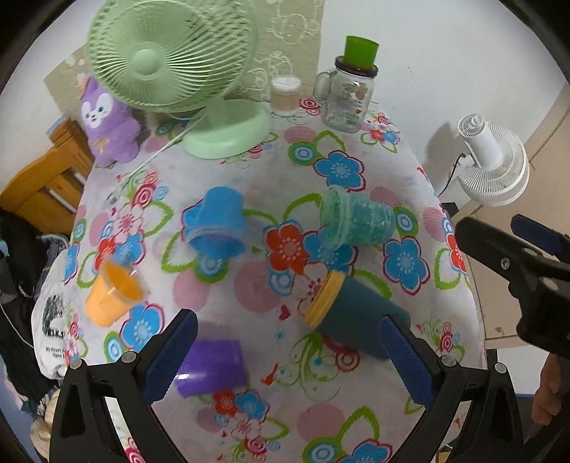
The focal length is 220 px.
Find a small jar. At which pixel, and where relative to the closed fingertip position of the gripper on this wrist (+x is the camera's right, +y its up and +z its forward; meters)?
(285, 96), offset (-0.003, 0.316, 0.205)

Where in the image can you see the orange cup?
(110,299)

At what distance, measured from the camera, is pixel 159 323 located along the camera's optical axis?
0.785 feet

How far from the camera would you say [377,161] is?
0.341 m

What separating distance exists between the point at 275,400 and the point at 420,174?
43.0cm

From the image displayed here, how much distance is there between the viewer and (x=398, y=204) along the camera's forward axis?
30.9 cm

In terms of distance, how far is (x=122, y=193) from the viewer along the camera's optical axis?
0.312m

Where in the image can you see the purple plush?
(107, 121)

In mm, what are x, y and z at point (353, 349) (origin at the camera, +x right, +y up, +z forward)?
(79, -121, 234)

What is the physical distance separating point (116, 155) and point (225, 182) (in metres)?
0.268

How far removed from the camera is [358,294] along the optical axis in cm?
20.5

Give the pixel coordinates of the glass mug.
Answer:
(346,96)

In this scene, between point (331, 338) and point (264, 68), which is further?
point (264, 68)

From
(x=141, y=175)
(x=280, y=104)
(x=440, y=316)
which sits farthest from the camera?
(x=280, y=104)

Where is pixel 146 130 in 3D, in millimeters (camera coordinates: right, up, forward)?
(-325, 273, 376)

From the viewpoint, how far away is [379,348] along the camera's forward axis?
196 mm

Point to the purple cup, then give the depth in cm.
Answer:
[214, 367], 17.5 cm

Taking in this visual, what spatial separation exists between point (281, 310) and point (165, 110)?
0.307m

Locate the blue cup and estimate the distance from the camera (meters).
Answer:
(217,224), 0.212 meters

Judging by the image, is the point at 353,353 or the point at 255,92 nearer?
the point at 353,353

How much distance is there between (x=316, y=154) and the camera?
34.1cm

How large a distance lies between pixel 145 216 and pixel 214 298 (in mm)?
184

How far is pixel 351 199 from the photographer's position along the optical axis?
0.229 metres
